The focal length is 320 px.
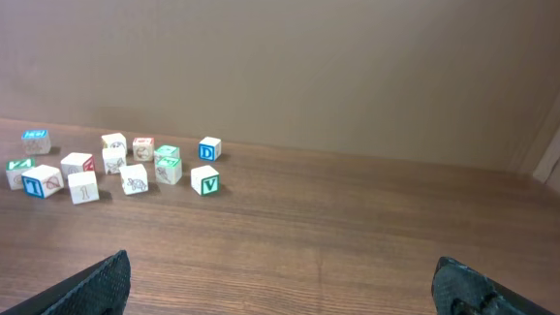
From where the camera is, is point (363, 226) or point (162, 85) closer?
point (363, 226)

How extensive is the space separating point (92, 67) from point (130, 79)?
0.228 feet

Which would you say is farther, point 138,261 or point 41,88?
point 41,88

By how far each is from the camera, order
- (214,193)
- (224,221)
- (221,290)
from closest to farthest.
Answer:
(221,290) < (224,221) < (214,193)

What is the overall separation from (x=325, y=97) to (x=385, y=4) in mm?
183

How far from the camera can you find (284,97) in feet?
1.942

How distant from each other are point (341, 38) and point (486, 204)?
372mm

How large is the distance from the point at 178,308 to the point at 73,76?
50.7 centimetres

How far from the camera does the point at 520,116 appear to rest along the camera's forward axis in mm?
599

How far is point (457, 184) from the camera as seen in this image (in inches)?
22.49

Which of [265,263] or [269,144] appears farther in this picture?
[269,144]

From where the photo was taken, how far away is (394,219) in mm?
449

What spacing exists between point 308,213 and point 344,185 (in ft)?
0.364

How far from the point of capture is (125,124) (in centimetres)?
62.3

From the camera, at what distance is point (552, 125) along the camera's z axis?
60.5 centimetres

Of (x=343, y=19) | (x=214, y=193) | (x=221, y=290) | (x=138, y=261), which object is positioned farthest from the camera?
(x=343, y=19)

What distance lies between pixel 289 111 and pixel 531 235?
0.430m

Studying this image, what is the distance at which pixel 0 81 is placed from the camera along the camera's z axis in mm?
588

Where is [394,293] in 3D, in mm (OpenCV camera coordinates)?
(120, 142, 327)

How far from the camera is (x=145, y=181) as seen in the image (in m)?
0.436

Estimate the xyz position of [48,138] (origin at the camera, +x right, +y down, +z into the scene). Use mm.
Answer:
(-375, -31, 507)

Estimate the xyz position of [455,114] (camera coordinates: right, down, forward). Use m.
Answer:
(0.339, -0.082, 0.600)

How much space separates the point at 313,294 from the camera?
1.031 ft
